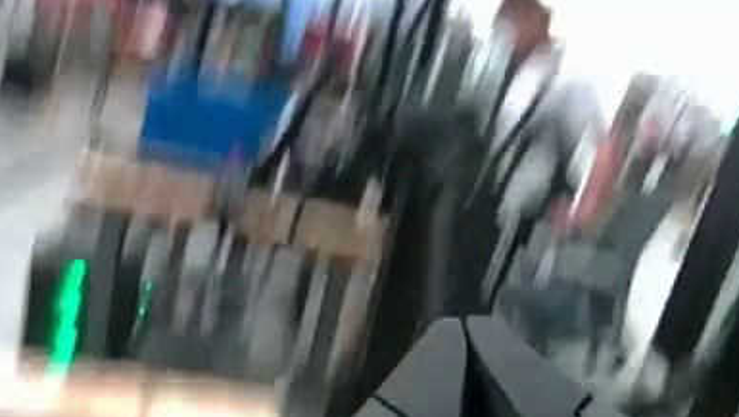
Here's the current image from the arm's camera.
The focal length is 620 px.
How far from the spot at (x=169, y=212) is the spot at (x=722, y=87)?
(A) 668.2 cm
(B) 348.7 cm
(B) 348.7 cm
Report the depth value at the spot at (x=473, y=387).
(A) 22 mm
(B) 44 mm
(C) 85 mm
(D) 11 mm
(C) 85 mm
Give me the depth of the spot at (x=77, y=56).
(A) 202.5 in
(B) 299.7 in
(A) 202.5 in
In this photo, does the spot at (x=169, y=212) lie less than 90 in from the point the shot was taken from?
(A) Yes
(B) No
(A) Yes
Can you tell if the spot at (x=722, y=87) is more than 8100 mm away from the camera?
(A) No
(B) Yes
(A) No
